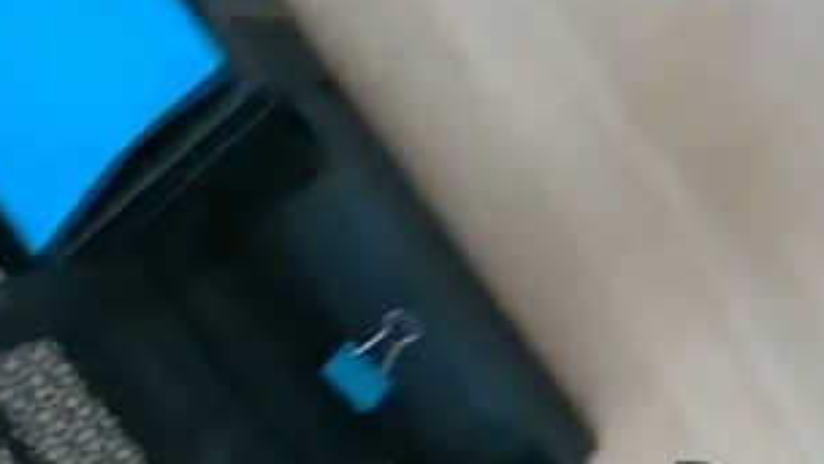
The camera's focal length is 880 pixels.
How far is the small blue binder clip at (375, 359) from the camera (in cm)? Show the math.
Actual size ≈ 2.7 cm
Edges: (340, 395), (415, 320)
Size in pixels = √((415 − 340)² + (395 − 320)²) = 106 px
Distance from the camera = focal length × actual size / size in pixels = 880 × 2.7 / 106 = 22.4 cm
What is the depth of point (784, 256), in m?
0.195
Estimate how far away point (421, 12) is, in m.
0.199
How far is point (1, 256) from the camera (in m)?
0.230
